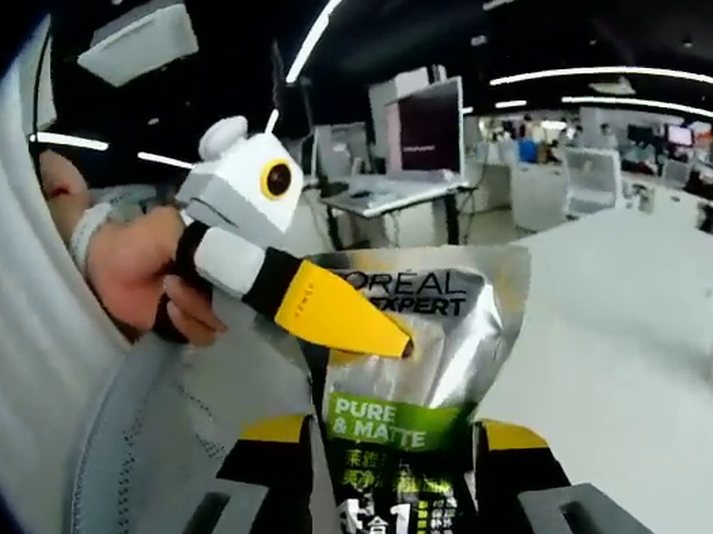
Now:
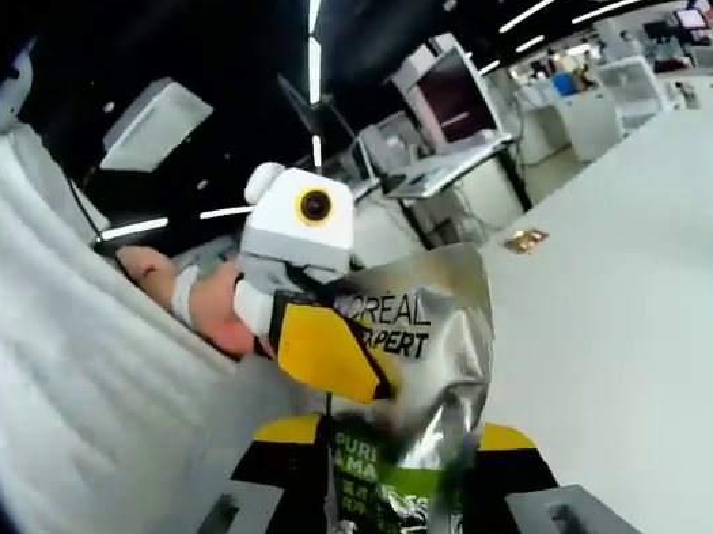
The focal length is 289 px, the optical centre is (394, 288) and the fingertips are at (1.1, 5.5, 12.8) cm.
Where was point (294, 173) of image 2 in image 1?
[268, 139]
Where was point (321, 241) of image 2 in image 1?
[269, 217]
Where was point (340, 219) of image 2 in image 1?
[289, 202]
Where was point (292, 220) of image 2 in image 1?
[254, 185]
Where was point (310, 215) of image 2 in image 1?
[269, 187]
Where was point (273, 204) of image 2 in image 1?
[242, 162]
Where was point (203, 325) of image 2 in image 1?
[95, 275]
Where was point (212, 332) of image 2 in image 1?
[105, 286]
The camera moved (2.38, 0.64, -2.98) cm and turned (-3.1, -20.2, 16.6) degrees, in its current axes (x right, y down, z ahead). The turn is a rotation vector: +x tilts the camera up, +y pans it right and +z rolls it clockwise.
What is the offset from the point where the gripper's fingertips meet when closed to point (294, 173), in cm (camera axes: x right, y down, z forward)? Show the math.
Same point in image 1: (268, 139)
Lens distortion: too large to triangulate
Estimated depth ≈ 16.8 cm
Right of the camera ≈ -6.5 cm
Down from the camera ≈ -7.5 cm
From the fingertips = (right, down, depth) − fingertips = (-6.5, -7.5, 16.8) − (1.1, 5.5, 12.8) = (-7.6, -13.0, 4.0) cm
Would the fingertips close on that exact spot? no
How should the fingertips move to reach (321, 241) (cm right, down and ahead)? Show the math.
Same point in image 1: (269, 217)
Lens distortion: too large to triangulate
Estimated depth ≈ 18.3 cm
Right of the camera ≈ -4.8 cm
Down from the camera ≈ -3.1 cm
From the fingertips = (right, down, depth) − fingertips = (-4.8, -3.1, 18.3) − (1.1, 5.5, 12.8) = (-5.9, -8.6, 5.5) cm
Would the fingertips close on that exact spot? no
